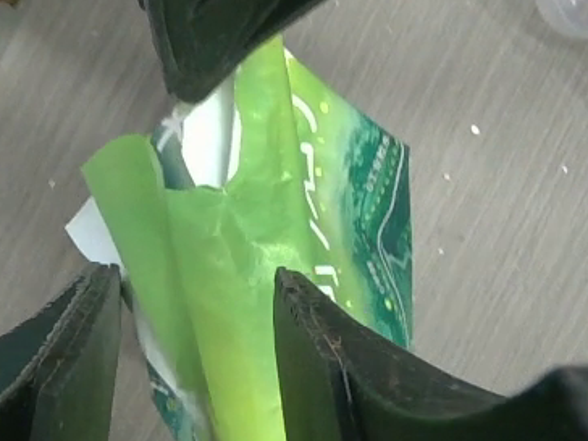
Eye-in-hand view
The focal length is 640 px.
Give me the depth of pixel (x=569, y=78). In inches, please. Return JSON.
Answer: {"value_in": 17}
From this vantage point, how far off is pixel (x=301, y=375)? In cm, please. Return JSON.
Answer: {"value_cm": 10}
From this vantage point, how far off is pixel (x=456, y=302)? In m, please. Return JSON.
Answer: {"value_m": 0.42}
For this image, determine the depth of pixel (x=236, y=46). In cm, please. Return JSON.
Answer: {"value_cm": 19}
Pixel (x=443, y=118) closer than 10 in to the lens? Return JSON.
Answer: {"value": false}
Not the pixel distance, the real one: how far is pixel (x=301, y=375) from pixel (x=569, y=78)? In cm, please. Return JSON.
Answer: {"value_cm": 39}
